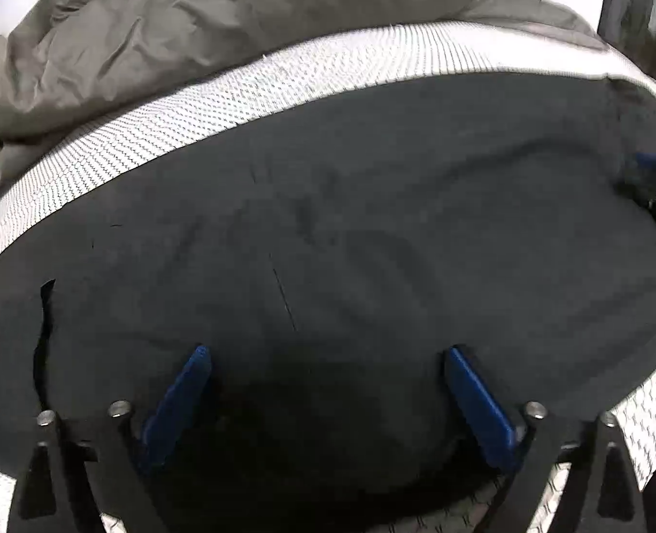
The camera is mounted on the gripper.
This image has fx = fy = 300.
**The spot at pixel 337,234 nearer to the lens than the spot at pixel 323,403?**
Nope.

**From the spot at pixel 323,403, how far is the spot at pixel 376,464, in mm? Number only.**
32

**Does the gap between the lens and the spot at pixel 377,282 exceed 200 millimetres?**
Nope.

